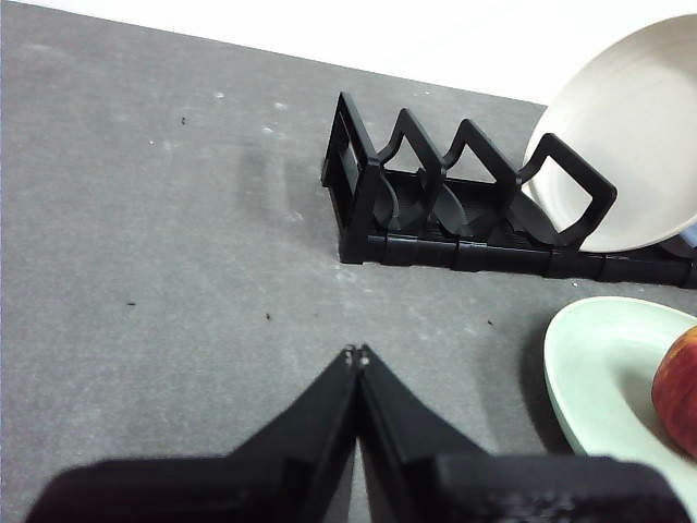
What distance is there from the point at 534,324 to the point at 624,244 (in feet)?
0.32

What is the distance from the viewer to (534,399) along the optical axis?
0.947 ft

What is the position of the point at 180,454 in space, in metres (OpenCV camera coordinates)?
(-0.076, 0.083, 0.215)

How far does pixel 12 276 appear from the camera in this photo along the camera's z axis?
27.0 centimetres

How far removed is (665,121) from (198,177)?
37.7 cm

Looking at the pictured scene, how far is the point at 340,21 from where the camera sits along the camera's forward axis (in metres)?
0.70

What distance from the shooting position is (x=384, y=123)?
0.59 meters

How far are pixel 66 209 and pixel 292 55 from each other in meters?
0.48

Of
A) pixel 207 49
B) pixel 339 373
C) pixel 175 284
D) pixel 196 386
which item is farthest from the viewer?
pixel 207 49

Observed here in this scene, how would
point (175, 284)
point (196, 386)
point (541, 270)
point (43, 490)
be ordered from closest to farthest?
1. point (43, 490)
2. point (196, 386)
3. point (175, 284)
4. point (541, 270)

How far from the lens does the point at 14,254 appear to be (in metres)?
0.28

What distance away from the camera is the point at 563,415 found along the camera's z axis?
0.25 meters

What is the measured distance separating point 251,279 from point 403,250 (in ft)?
0.36

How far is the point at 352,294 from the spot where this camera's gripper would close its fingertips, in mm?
192

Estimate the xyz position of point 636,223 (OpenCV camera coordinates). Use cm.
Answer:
(21.6, -3.0, 38.4)

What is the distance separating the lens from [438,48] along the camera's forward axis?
747 millimetres

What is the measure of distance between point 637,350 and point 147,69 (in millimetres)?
541

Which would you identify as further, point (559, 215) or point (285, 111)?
point (285, 111)

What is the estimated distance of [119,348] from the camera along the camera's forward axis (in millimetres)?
250

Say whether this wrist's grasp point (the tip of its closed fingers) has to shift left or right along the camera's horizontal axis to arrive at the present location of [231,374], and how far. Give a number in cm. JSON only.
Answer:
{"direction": "left", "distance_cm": 6.4}

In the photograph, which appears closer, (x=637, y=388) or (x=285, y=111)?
(x=637, y=388)

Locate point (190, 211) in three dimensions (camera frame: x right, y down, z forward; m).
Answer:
(-0.119, -0.036, 0.355)

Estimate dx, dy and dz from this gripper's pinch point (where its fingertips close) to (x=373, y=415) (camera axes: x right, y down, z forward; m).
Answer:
(0.003, 0.003, -0.038)

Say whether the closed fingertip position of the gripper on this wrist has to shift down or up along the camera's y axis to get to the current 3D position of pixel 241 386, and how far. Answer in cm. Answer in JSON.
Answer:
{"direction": "down", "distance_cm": 3.6}

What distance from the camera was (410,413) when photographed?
9.2 cm

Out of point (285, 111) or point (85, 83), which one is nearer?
point (85, 83)

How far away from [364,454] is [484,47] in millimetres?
767
